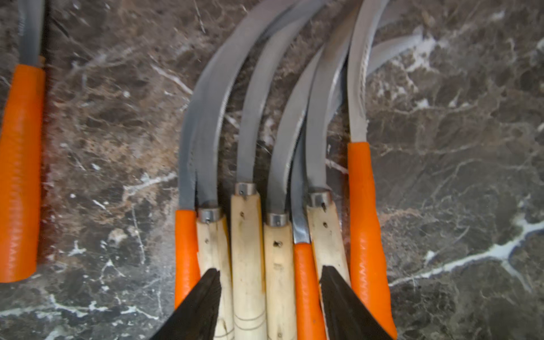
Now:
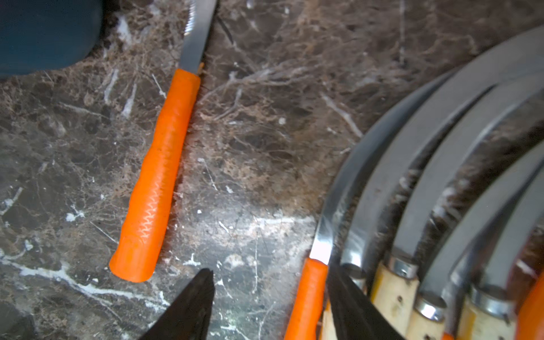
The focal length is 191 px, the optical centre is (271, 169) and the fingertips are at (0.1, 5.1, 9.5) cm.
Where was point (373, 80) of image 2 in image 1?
[188, 48]
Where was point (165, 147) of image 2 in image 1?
[15, 134]
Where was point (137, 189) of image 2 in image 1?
out of view
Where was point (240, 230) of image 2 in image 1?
[115, 203]
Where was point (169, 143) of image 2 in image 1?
[19, 129]
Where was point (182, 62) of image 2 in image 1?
[22, 59]
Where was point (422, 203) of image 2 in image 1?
[247, 133]
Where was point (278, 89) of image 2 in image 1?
[117, 68]
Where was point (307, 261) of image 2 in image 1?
[176, 212]
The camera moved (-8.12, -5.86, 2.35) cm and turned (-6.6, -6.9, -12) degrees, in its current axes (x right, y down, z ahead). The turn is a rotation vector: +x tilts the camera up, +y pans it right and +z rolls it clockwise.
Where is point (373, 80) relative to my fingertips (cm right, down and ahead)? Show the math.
In image 1: (188, 48)
Lens distortion: small
Corrected for the turn = (188, 48) rotated by (6.6, 6.9, 12) degrees = (238, 7)
Shift in x = 238 - 373 = -135 px
Pixels from centre = 238 - 271 = -33 px
Depth = (focal length * move right - pixels from centre * move ahead) / shift = (191 * (-8.12) - (-33) * 2.35) / (-135) = (-1550.92 - (-77.55)) / (-135) = -1473.37 / (-135) = 10.9 cm
Right of the camera ~ 5.9 cm
Down from the camera ~ -4.7 cm
From the fingertips = (right, down, depth) - fingertips = (5.9, -4.7, 10.9) - (0.1, 5.1, 9.5) = (5.8, -9.8, 1.4) cm
Between the fingers? no
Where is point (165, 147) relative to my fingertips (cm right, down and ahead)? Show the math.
In image 1: (15, 134)
Lens distortion: small
Corrected for the turn = (15, 134) rotated by (6.6, 6.9, 12) degrees = (75, 71)
Shift in x = 75 - 165 = -90 px
Pixels from centre = 75 - 271 = -196 px
Depth = (focal length * move right - pixels from centre * move ahead) / shift = (191 * (-8.12) - (-196) * 2.35) / (-90) = (-1550.92 - (-460.6)) / (-90) = -1090.32 / (-90) = 12.1 cm
Right of the camera = (x - centre x) * depth / focal length = (165 - 271) * 12.1 / 191 = -6.7 cm
Down from the camera = (y - centre y) * depth / focal length = (147 - 169) * 12.1 / 191 = -1.4 cm
From the fingertips = (right, down, depth) - fingertips = (-6.7, -1.4, 12.1) - (0.1, 5.1, 9.5) = (-6.8, -6.5, 2.6) cm
Between the fingers? no
